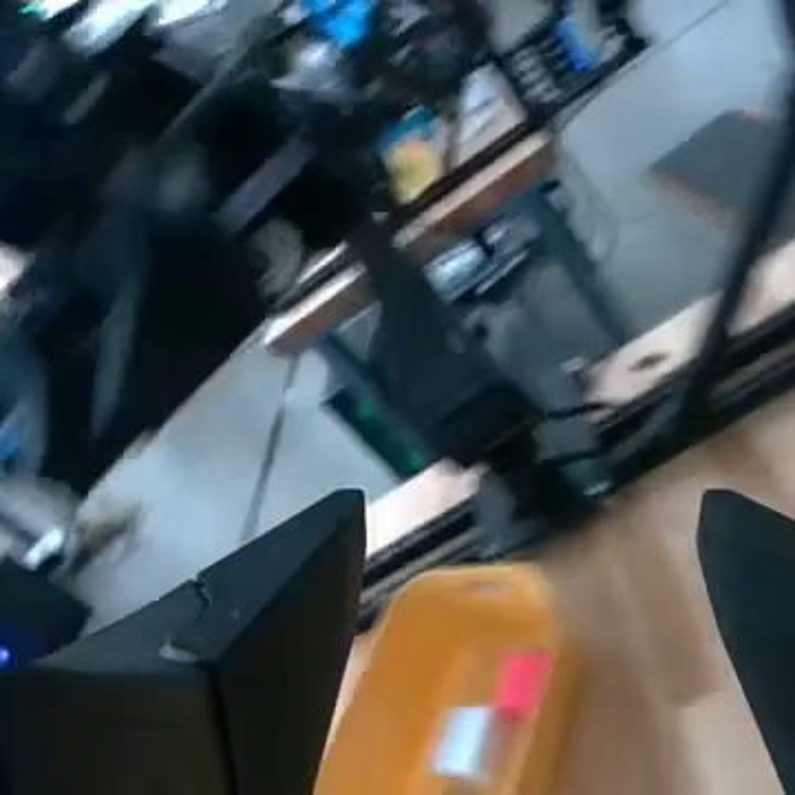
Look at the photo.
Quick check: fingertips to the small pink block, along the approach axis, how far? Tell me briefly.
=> Roughly 31.0 cm.
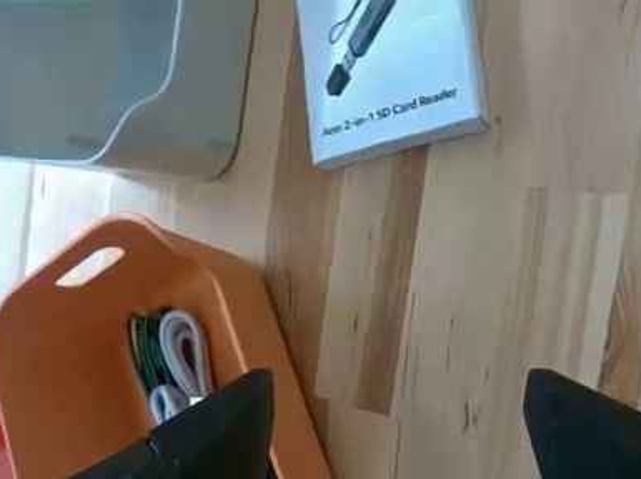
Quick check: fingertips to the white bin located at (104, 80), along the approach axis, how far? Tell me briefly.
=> Roughly 29.5 cm.
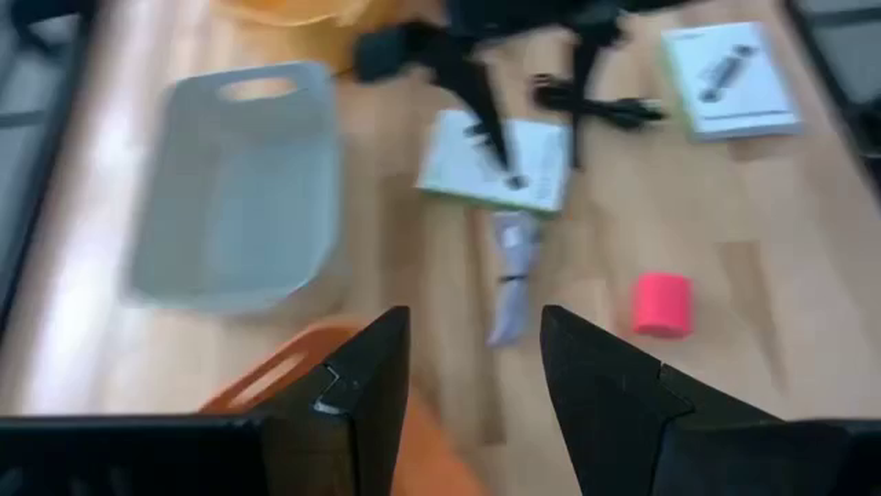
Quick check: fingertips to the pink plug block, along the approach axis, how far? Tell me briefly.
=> Roughly 18.4 cm.
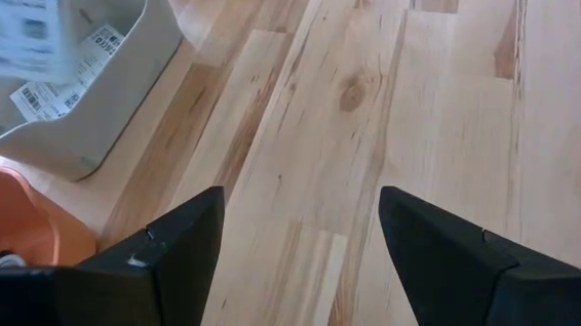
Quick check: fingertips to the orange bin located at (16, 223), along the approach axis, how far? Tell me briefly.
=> Roughly 11.0 cm.
